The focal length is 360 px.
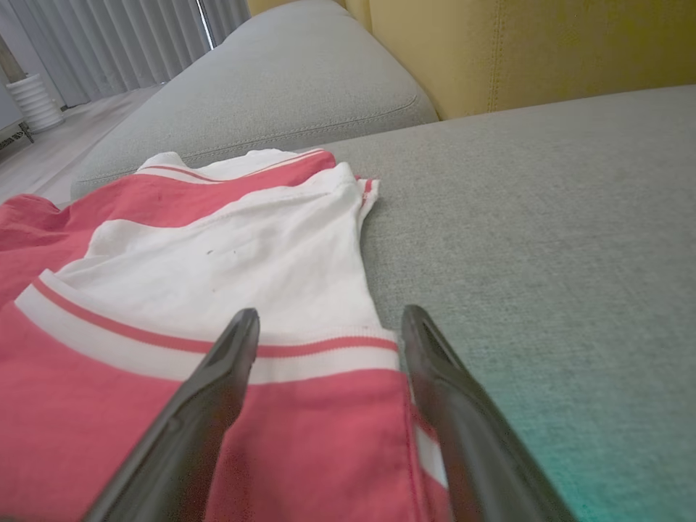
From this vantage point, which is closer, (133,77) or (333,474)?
(333,474)

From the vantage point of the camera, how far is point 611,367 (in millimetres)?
104

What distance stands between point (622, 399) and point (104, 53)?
4.155 metres

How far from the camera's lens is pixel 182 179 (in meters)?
0.237

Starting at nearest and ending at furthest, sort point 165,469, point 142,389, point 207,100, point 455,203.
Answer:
point 165,469 < point 142,389 < point 455,203 < point 207,100

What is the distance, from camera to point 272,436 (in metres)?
0.091

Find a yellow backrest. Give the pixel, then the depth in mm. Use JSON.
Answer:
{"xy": [549, 43], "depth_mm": 381}

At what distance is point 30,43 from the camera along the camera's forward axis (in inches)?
112.87

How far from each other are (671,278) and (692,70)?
1.404 feet

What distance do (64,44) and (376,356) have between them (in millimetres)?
4258

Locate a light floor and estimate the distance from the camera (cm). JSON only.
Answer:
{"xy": [5, 182], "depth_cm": 180.8}

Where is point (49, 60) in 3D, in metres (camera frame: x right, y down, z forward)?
(-2.644, -1.790, 3.049)

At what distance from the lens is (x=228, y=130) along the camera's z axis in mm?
487

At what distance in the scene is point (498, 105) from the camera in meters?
0.431

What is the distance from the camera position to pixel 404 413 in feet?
0.298

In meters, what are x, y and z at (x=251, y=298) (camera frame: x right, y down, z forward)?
(-0.036, 0.014, 0.129)

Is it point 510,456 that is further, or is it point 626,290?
point 626,290

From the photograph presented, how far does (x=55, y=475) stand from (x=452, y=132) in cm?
28.3

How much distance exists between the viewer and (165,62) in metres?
3.191
